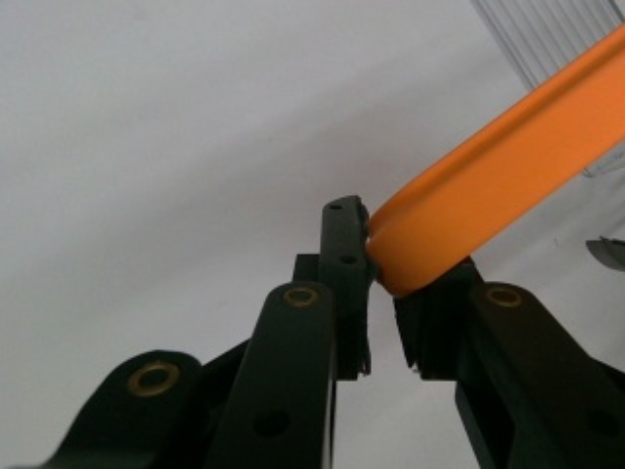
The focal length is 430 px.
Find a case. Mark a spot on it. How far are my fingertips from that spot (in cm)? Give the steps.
Where the fingertips would meet: at (389, 242), depth: about 11.2 cm
Case: at (543, 145), depth: about 8.5 cm
Ahead = object depth - fingertip depth = 8.5 - 11.2 = -2.7 cm
Right of the fingertips: about 2.9 cm
Down from the fingertips: about -2.0 cm
Straight-line distance = sqrt(ahead^2 + right^2 + down^2) = sqrt((-2.7)^2 + 2.9^2 + (-2.0)^2) = 4.4 cm
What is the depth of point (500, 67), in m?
0.276
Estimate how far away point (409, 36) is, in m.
0.263
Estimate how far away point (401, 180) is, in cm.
24.9
